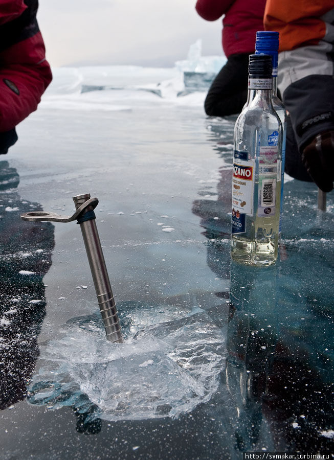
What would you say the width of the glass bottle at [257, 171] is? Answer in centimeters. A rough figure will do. 6 cm
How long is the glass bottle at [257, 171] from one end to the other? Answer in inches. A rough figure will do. 11 in
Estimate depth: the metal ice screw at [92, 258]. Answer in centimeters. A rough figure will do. 84 cm
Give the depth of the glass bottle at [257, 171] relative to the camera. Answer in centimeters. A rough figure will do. 100 cm
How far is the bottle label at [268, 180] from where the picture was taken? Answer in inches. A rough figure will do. 39 in
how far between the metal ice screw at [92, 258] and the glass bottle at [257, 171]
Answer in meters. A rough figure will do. 0.29 m
